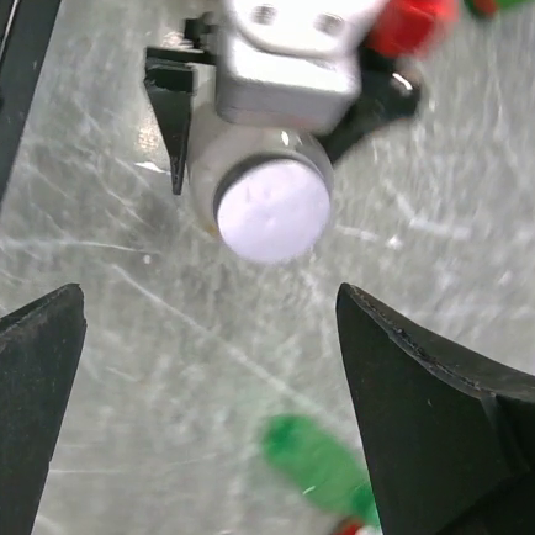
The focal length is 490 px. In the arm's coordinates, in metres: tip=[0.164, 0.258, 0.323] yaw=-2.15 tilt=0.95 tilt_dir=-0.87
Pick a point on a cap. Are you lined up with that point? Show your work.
Cap: at (273, 211)
Spot straight below the gripper: (95, 263)
Error right in the picture ~ 0.049 m
Error up in the picture ~ 0.031 m
Picture right, in the arm's axes = (cos(yaw), sin(yaw)) = (cos(-2.15), sin(-2.15)) = (-0.547, -0.837)
Picture up, in the arm's axes = (-sin(yaw), cos(yaw)) = (0.837, -0.547)
Move = error right * picture right + error up * picture up = 0.049 * (-0.547, -0.837) + 0.031 * (0.837, -0.547) = (-0.001, -0.058) m
Target = tip + move = (0.164, 0.258) + (-0.001, -0.058) = (0.163, 0.200) m
Distance to move = sqrt((-0.001)**2 + (-0.058)**2) = 0.058 m
Lined up (within 0.02 m)? 0.058 >= 0.02, so no
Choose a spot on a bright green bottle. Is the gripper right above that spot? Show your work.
Bright green bottle: at (300, 449)
Spot straight below the gripper: (95, 263)
Error right in the picture ~ 0.215 m
Error up in the picture ~ -0.205 m
Picture right, in the arm's axes = (cos(yaw), sin(yaw)) = (cos(-2.15), sin(-2.15)) = (-0.547, -0.837)
Picture up, in the arm's axes = (-sin(yaw), cos(yaw)) = (0.837, -0.547)
Move = error right * picture right + error up * picture up = 0.215 * (-0.547, -0.837) + (-0.205) * (0.837, -0.547) = (-0.289, -0.068) m
Target = tip + move = (0.164, 0.258) + (-0.289, -0.068) = (-0.125, 0.190) m
Distance to move = sqrt((-0.289)**2 + (-0.068)**2) = 0.297 m
Lined up (within 0.02 m)? 0.297 >= 0.02, so no
